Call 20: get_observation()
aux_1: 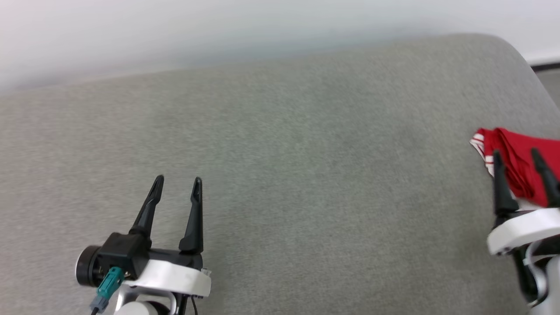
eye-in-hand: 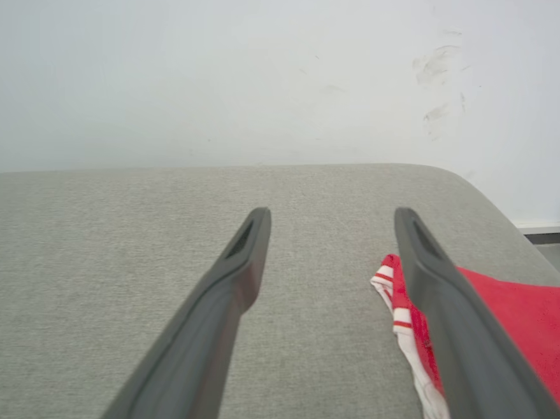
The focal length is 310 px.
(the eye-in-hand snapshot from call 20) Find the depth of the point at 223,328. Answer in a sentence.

That's 71 mm.

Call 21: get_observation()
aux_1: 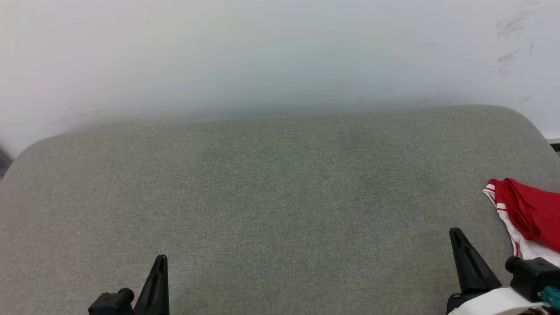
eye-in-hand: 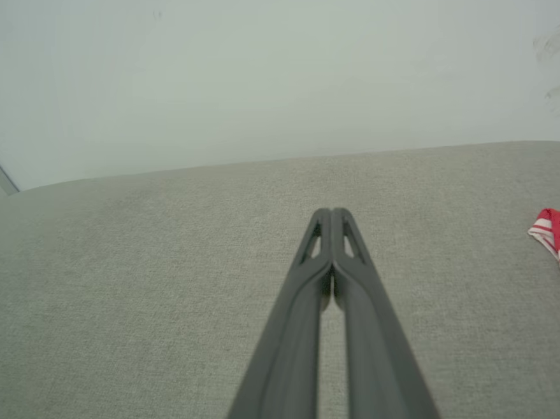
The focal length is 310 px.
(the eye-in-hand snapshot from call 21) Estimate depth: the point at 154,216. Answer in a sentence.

Its depth is about 442 mm.

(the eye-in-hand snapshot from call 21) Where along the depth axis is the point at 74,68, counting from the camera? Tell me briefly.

738 mm.

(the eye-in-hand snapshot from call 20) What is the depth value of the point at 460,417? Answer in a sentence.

Its depth is about 57 mm.

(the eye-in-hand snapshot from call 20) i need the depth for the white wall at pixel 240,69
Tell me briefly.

Close to 545 mm.

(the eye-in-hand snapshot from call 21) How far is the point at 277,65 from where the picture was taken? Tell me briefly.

Maybe 623 mm.

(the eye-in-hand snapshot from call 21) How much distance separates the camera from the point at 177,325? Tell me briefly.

Estimated at 282 mm.

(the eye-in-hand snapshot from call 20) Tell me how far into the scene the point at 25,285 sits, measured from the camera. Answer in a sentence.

It's about 275 mm away.

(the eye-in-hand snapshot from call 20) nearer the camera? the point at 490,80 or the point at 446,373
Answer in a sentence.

I'd say the point at 446,373.

